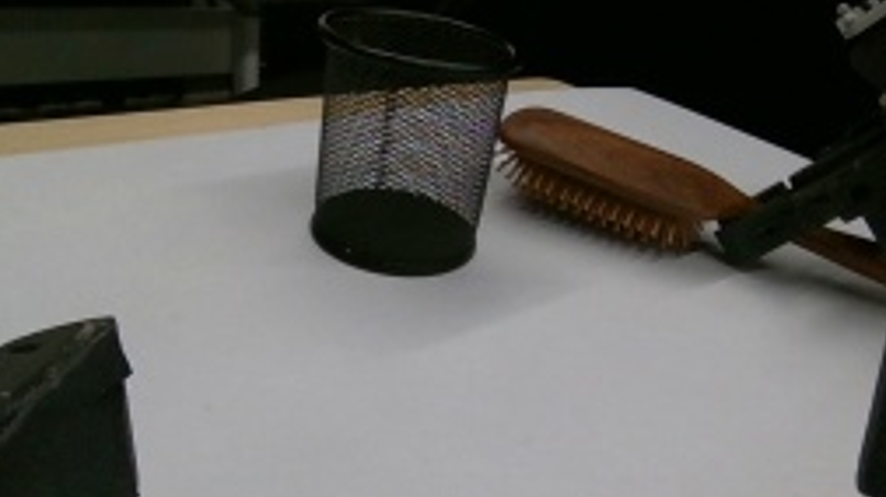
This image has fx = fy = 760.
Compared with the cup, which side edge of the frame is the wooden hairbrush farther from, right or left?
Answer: left
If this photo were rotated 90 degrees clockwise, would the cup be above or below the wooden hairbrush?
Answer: above
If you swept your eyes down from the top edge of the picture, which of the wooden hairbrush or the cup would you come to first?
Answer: the cup
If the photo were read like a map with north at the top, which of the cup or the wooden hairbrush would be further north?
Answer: the cup
